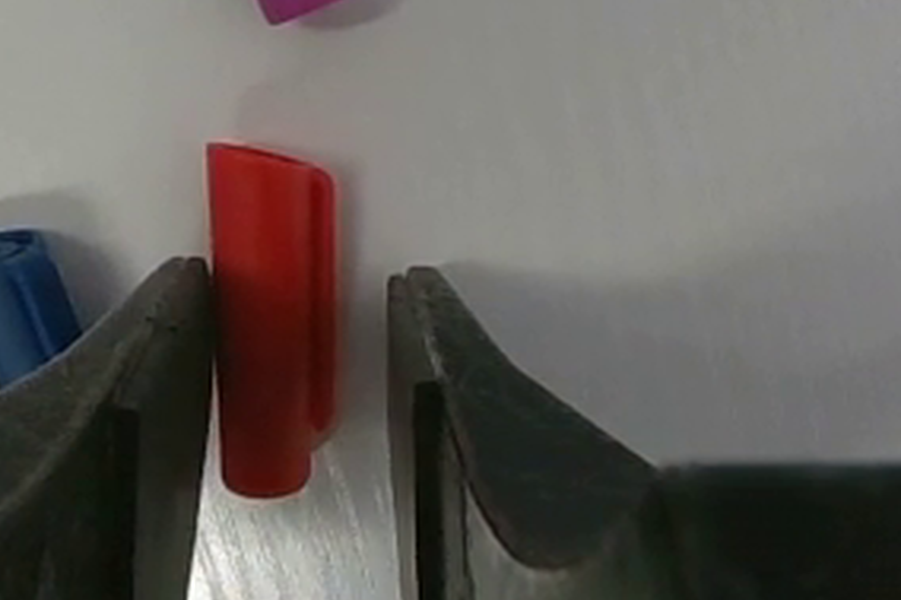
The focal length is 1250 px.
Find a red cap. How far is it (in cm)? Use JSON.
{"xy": [271, 198], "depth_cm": 14.4}
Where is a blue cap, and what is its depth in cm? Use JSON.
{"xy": [1, 274], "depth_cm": 14.4}
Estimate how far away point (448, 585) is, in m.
0.073
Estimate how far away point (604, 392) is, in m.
0.153
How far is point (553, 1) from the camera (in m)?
0.146
